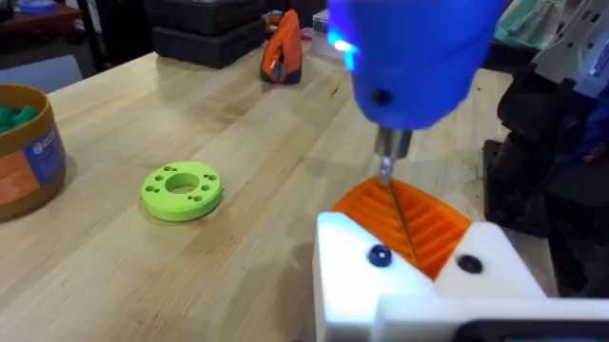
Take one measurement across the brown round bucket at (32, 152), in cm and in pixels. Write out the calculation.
Physical size ≈ 13.6 cm
Edges: (32, 88), (32, 209)
Size in the image = 209 - 88 = 121 px
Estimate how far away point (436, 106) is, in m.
0.098
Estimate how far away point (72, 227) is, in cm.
35.9
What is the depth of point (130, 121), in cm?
53.3
